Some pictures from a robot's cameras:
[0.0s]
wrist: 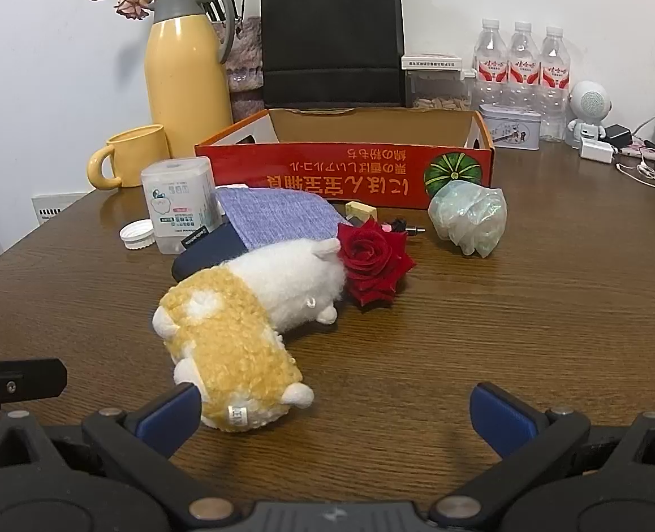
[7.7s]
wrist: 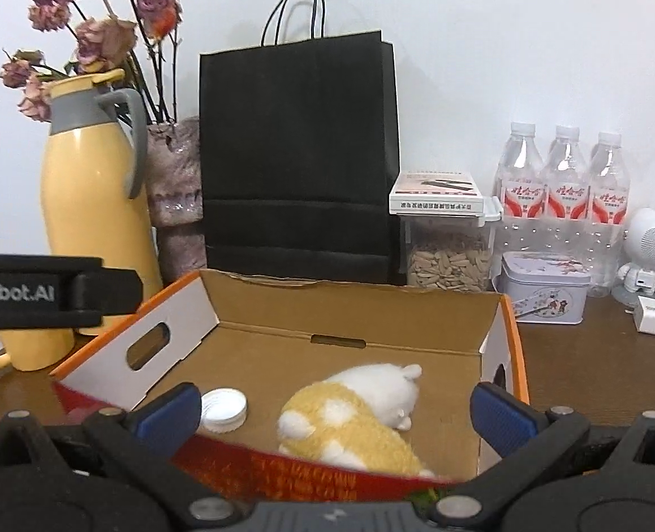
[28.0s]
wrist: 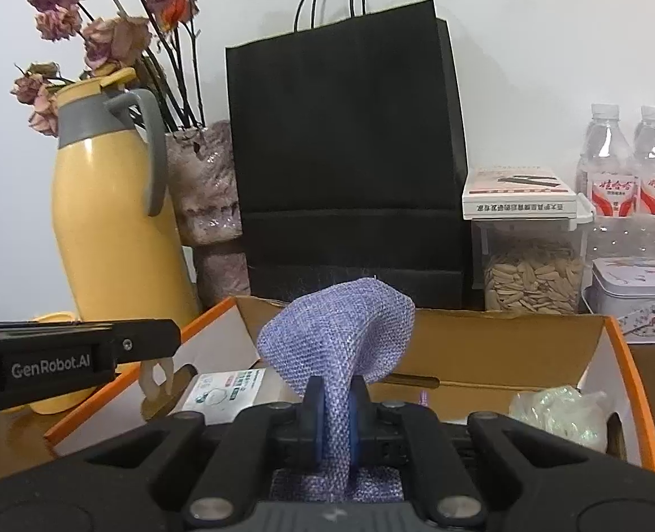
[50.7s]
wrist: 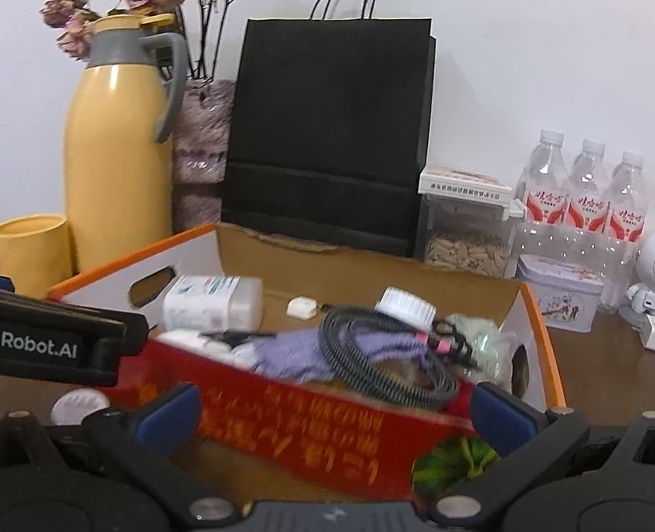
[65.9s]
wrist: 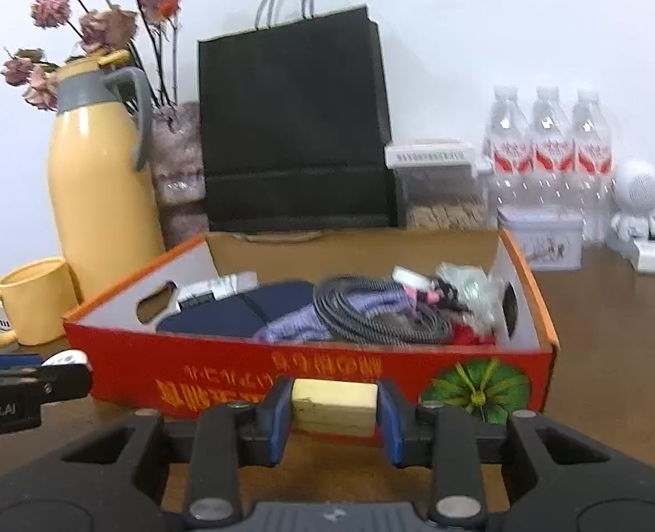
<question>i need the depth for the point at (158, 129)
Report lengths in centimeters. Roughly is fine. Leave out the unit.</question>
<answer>53</answer>
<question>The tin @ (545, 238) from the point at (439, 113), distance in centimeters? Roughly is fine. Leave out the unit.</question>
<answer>23</answer>
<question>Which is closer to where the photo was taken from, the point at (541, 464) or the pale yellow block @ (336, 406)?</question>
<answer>point at (541, 464)</answer>
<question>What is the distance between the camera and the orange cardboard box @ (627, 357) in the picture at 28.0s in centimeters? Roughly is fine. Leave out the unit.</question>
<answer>20</answer>
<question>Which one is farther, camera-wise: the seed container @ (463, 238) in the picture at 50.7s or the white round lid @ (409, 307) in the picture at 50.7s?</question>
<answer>seed container</answer>
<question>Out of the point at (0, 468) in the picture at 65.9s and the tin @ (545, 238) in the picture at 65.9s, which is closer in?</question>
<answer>point at (0, 468) in the picture at 65.9s</answer>
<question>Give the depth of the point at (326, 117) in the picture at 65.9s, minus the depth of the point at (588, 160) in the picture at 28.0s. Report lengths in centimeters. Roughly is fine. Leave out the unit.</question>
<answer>11</answer>
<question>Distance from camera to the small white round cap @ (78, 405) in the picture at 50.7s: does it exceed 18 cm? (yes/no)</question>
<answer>yes</answer>
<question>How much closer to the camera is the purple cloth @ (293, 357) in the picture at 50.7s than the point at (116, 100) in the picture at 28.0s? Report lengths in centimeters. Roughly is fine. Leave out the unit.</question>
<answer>13</answer>
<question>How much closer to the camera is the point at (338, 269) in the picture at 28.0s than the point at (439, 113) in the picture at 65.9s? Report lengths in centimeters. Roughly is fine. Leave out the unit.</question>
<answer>10</answer>
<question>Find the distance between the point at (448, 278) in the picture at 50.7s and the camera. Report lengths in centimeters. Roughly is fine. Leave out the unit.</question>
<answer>38</answer>
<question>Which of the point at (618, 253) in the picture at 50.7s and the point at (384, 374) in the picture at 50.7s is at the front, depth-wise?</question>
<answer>point at (384, 374) in the picture at 50.7s</answer>
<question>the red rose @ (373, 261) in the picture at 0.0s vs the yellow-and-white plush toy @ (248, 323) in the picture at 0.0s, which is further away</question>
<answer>red rose</answer>
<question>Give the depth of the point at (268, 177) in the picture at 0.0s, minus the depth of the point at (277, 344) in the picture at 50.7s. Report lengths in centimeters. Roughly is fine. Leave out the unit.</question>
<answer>21</answer>
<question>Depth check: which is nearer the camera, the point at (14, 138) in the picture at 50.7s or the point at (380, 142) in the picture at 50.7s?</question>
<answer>point at (380, 142) in the picture at 50.7s</answer>
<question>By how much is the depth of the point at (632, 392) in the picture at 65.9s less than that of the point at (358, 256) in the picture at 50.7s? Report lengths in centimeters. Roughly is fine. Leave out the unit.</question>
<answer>17</answer>
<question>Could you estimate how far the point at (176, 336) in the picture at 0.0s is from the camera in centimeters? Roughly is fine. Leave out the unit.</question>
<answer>21</answer>
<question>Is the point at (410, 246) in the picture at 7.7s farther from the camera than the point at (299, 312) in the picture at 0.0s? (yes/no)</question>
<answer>yes</answer>
